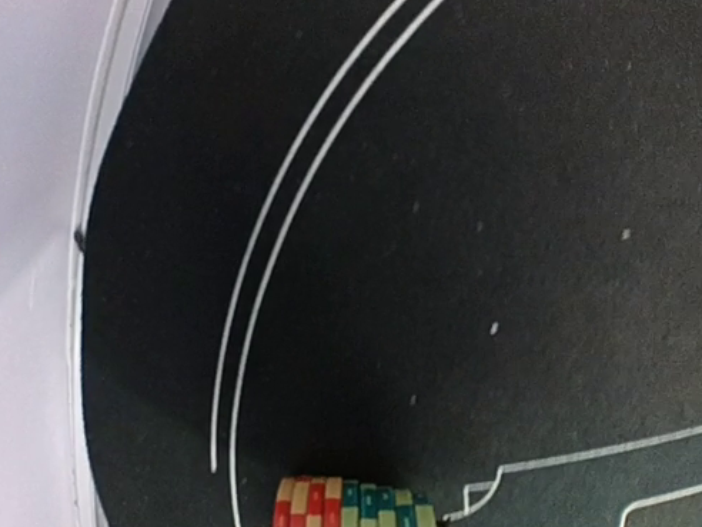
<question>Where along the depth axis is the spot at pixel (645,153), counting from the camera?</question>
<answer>The camera sees the spot at pixel (645,153) at a depth of 8.6 cm.</answer>
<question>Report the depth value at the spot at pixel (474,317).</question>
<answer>The distance between the lens and the spot at pixel (474,317) is 9.7 cm.</answer>
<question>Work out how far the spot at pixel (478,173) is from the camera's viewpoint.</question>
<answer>The spot at pixel (478,173) has a depth from the camera of 9.1 cm.</answer>
